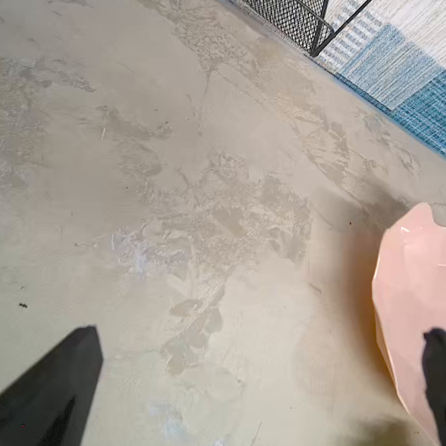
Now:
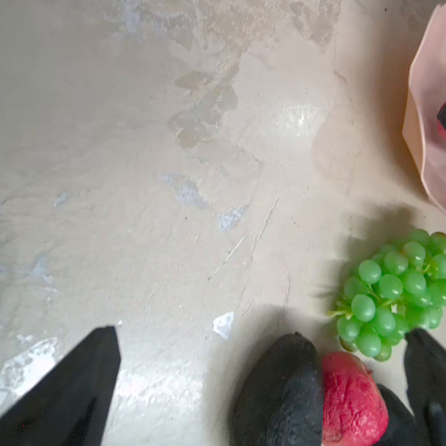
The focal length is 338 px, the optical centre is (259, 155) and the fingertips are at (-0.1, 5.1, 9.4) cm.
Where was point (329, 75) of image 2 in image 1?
[305, 288]
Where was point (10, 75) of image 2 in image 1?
[36, 321]
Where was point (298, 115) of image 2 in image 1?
[278, 330]
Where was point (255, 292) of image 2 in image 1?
out of view
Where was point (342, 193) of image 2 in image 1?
[325, 410]
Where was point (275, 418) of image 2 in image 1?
out of view
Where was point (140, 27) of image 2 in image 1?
[145, 266]
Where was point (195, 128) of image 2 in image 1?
[184, 353]
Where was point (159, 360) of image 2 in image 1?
out of view
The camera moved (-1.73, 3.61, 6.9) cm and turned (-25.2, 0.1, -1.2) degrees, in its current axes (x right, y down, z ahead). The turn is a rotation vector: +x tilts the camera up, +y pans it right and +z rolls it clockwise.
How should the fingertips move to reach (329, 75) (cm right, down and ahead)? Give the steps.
In image 1: (305, 288)
Lens distortion: small, but non-square pixels can throw off triangulation
Depth by eye ≈ 30.8 cm
Right of the camera ≈ 6.3 cm
Down from the camera ≈ -6.9 cm
Offset = (right, down, depth) − fingertips = (6.3, -6.9, 30.8) − (-0.1, 5.1, 9.4) = (6.4, -12.0, 21.4) cm
Between the fingers? no
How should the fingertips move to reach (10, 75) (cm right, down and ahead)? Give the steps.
In image 1: (36, 321)
Lens distortion: small, but non-square pixels can throw off triangulation
Depth by eye ≈ 18.6 cm
Right of the camera ≈ -13.7 cm
Down from the camera ≈ -4.1 cm
Offset = (right, down, depth) − fingertips = (-13.7, -4.1, 18.6) − (-0.1, 5.1, 9.4) = (-13.6, -9.2, 9.2) cm
Between the fingers? no
